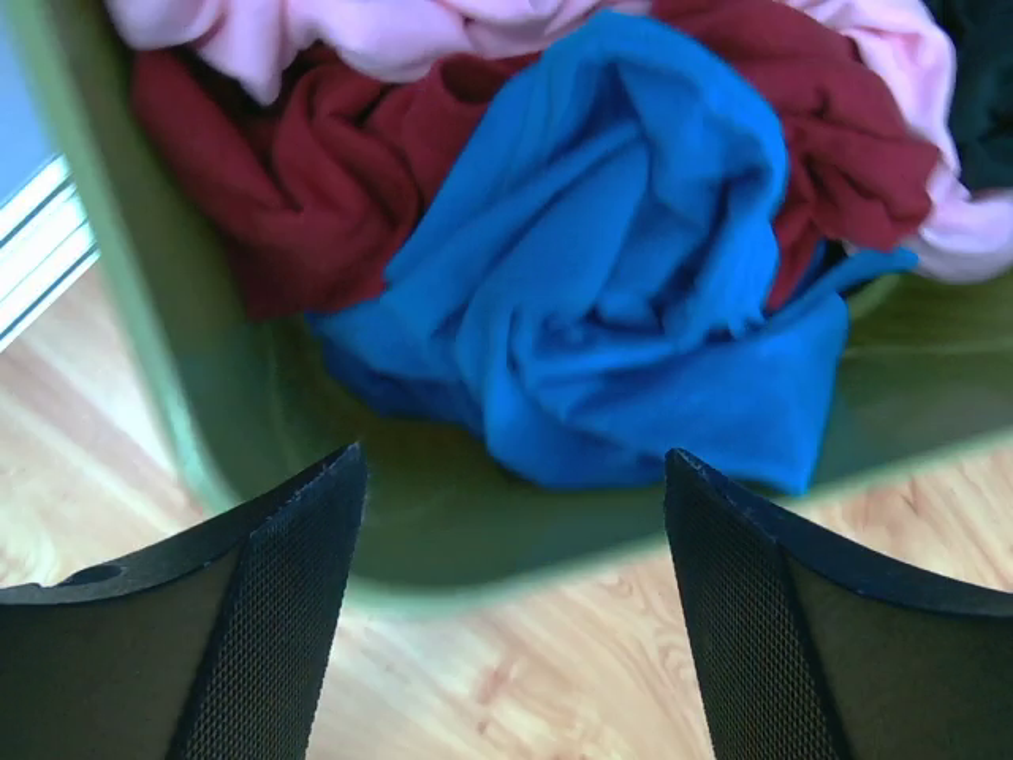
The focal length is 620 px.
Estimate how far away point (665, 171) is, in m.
0.186
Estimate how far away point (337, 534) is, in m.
0.127
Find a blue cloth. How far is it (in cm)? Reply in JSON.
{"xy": [572, 307], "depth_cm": 19.3}
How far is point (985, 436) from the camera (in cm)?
21.7
